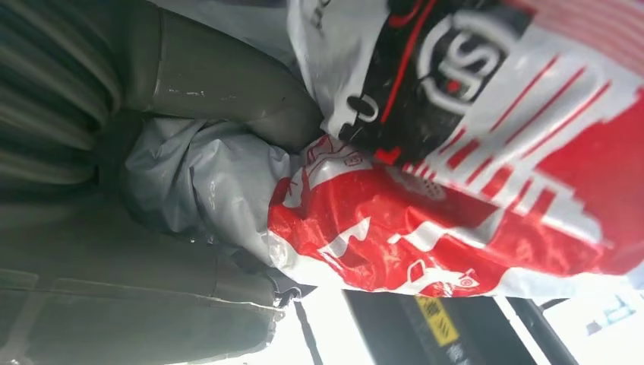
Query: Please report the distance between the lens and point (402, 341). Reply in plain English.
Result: About 32.9 cm from the camera.
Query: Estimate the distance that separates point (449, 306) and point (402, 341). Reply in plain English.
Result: Just about 6.4 cm.
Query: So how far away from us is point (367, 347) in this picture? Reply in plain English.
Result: 32.8 cm.
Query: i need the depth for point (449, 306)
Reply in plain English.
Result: Maybe 34.8 cm.
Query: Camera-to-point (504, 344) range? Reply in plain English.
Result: I'd say 32.3 cm.
